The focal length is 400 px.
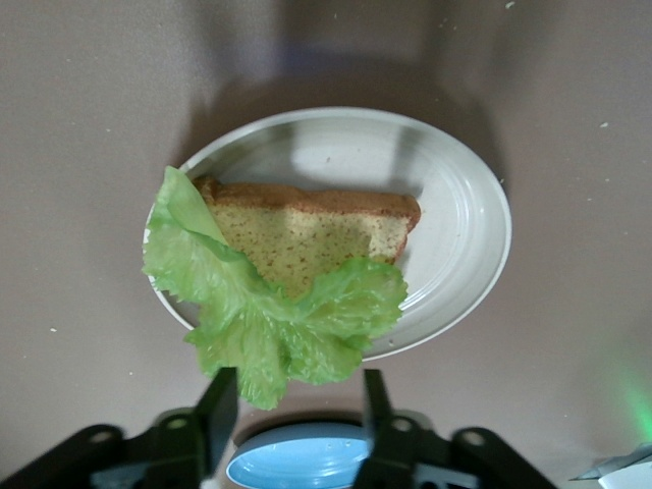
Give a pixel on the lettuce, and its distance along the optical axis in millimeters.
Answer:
(276, 325), 213 millimeters

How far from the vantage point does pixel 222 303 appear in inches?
7.88

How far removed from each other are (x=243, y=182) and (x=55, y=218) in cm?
11.3

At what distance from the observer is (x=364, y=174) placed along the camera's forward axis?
0.642 ft

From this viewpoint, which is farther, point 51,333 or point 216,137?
point 51,333

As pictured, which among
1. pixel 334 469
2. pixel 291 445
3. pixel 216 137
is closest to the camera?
pixel 216 137

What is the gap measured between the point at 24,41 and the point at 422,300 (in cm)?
23.9

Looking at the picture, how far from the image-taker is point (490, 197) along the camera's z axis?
0.19m

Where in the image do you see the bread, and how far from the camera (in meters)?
[306,230], 0.196 meters

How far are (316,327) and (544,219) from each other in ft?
0.50

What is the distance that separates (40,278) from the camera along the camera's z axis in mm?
247

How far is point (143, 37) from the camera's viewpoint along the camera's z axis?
15.4 cm

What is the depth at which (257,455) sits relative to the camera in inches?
17.36

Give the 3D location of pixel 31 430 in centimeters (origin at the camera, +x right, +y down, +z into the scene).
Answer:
(-30.7, 19.0, 40.4)

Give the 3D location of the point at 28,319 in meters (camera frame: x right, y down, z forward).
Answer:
(-0.212, 0.051, 0.275)

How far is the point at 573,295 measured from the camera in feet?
0.97

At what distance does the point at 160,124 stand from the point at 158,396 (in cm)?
28.7

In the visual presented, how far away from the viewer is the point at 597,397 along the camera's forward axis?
0.44 metres

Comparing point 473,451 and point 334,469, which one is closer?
point 473,451
